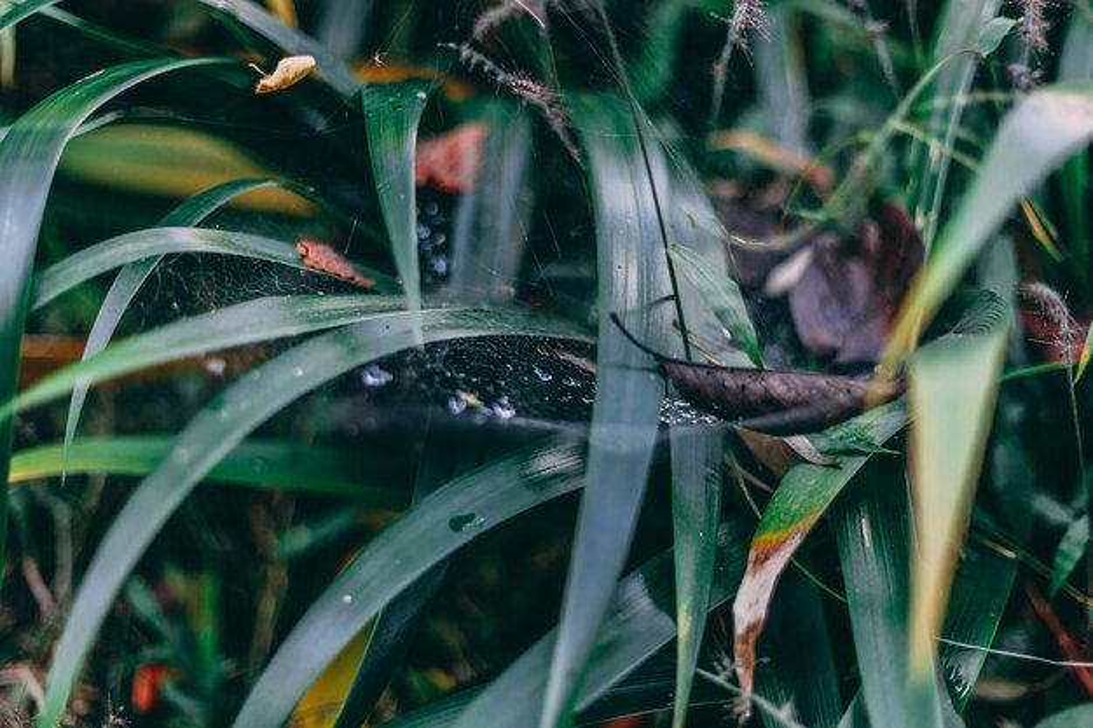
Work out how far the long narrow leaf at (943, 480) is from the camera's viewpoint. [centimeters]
Approximately 28.1 centimeters.

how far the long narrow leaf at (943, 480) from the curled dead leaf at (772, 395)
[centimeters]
roughly 10.9 centimeters

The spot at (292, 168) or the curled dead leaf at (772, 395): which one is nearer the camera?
the curled dead leaf at (772, 395)

